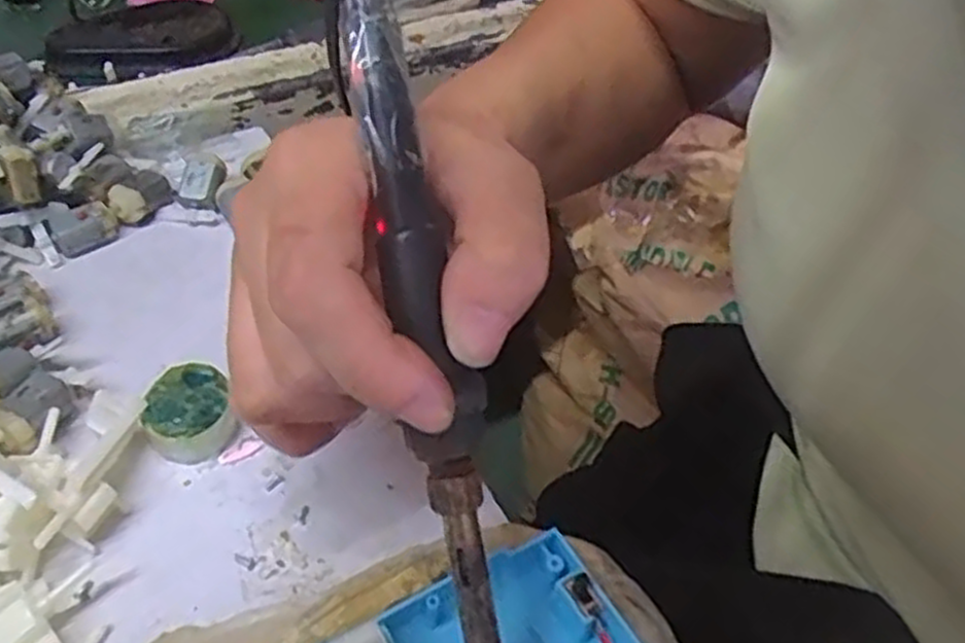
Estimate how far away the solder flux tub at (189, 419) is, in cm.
29.4
